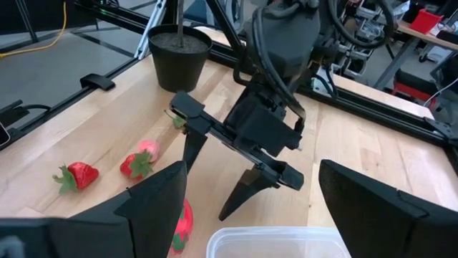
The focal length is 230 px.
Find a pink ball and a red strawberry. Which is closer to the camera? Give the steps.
Pink ball: at (148, 145), depth ≈ 32.2 cm
Red strawberry: at (80, 174), depth ≈ 27.4 cm
Depths: 27.4 < 32.2
Closer to the camera: red strawberry
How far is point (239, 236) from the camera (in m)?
0.24
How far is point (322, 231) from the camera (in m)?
0.26
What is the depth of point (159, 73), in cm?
44.2
